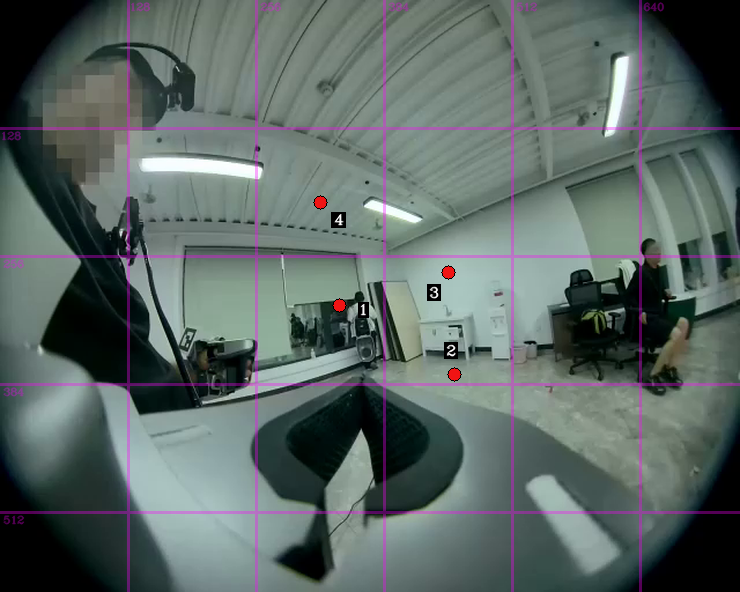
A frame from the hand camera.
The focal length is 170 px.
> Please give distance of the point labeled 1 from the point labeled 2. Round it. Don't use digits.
nine feet
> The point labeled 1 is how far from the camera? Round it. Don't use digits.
twelve feet
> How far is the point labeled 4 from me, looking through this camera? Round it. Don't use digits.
eight feet
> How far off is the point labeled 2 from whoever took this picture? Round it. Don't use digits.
eight feet
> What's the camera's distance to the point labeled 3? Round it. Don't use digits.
twelve feet
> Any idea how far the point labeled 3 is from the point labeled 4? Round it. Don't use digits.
nine feet
